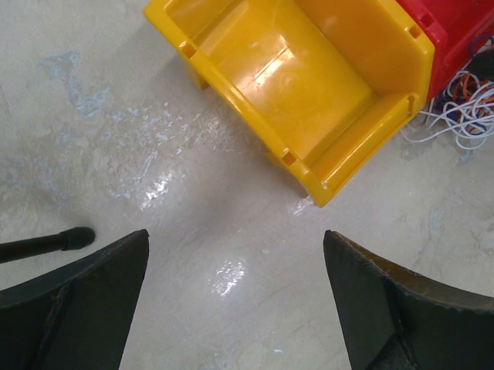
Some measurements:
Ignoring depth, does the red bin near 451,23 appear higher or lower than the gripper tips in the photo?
higher
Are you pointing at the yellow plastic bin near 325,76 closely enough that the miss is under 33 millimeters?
no
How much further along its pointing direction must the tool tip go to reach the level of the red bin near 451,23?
191 millimeters
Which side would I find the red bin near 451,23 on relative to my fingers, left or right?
right
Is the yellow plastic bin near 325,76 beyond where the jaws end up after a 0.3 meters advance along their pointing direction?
no
